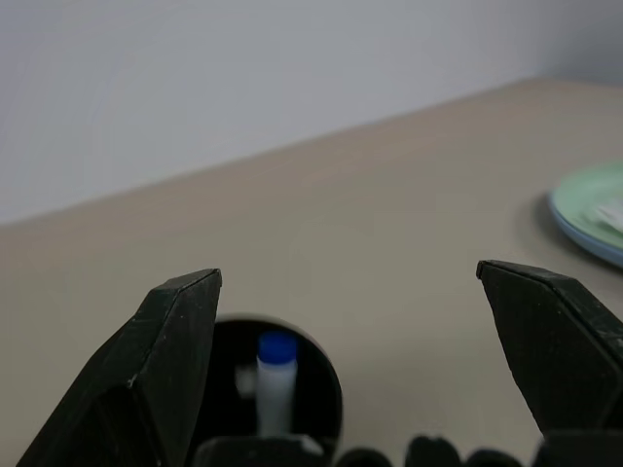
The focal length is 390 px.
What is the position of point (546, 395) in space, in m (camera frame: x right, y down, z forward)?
(0.047, 0.032, 0.075)

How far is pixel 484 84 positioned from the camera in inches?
33.55

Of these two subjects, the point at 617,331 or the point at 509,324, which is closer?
the point at 617,331

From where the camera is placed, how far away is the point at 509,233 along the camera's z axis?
379mm

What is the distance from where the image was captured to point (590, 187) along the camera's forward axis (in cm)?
40.3

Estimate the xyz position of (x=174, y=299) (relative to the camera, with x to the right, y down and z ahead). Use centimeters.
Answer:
(-2.7, 1.2, 7.5)

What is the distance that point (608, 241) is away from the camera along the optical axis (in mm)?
310

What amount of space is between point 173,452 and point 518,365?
7.4cm

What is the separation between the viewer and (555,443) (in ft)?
0.156

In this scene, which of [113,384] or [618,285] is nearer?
[113,384]

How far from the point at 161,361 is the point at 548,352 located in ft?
0.239

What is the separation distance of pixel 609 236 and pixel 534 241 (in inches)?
2.26

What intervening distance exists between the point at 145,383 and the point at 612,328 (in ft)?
0.254

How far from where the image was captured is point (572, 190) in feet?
1.306

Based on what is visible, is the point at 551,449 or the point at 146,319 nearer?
the point at 551,449

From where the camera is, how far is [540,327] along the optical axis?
7.7 cm

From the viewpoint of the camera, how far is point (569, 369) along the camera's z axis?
68 millimetres
